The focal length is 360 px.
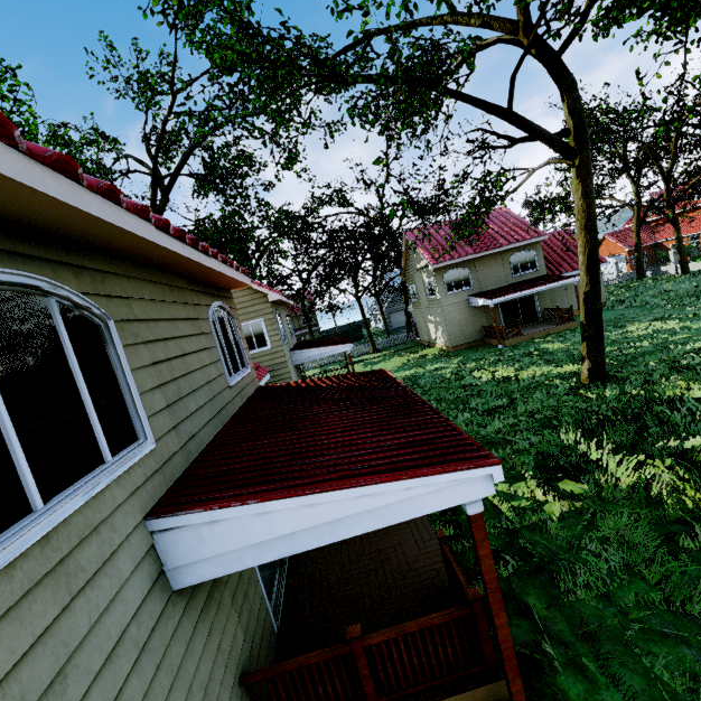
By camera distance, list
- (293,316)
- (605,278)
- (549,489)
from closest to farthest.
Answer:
(549,489) → (605,278) → (293,316)

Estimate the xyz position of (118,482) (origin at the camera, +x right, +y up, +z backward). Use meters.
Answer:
(-1.89, -1.07, -2.90)

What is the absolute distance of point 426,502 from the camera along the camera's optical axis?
3.34 metres

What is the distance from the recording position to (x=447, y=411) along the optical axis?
1419cm

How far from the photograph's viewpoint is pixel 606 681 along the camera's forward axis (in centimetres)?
415

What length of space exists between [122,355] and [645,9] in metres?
13.2

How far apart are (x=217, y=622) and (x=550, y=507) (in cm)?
646

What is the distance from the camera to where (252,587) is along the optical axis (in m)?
5.05

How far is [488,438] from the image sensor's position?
11.0 m

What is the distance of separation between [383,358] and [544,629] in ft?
85.9

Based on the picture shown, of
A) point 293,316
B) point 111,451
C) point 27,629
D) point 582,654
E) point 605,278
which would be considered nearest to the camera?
point 27,629

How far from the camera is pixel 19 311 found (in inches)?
97.1

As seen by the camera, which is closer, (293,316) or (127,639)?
(127,639)

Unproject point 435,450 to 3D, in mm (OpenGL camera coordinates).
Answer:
(897, -1068, -3800)

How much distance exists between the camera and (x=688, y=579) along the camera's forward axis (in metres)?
5.08

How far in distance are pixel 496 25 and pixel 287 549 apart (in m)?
17.4

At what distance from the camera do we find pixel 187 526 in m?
3.16

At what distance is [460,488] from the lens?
3.36m

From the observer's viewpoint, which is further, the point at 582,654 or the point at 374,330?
the point at 374,330

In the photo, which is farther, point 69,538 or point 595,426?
point 595,426

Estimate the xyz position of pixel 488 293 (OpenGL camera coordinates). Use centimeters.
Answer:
(940, 382, -2442)

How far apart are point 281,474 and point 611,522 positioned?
595 centimetres

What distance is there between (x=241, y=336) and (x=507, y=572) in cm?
708
